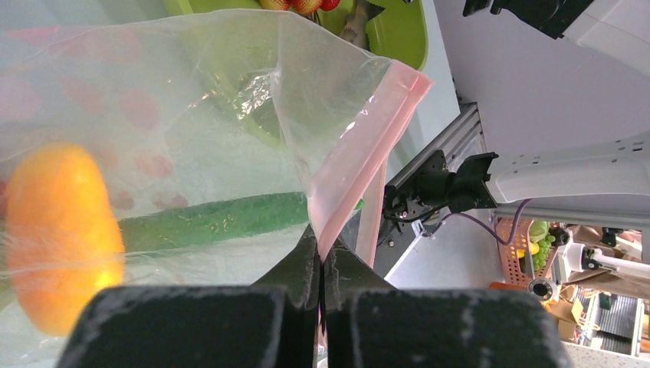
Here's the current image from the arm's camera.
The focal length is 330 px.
Need to know if the spot at pixel (205,32) is further from the camera than the spot at pixel (339,274). (Y/N)
Y
Need to know if the spot at pixel (476,318) is further from the camera than the spot at pixel (115,80). (Y/N)
N
Taking depth into account, what's the distance between the spot at pixel (45,31) and the spot at pixel (476,318)? (in cm) Reply in plain English.
They're about 35.8 cm apart.
How far from the camera would you say the spot at pixel (199,229) is? (in cm) Reply in plain English.
I'd say 32.6 cm.
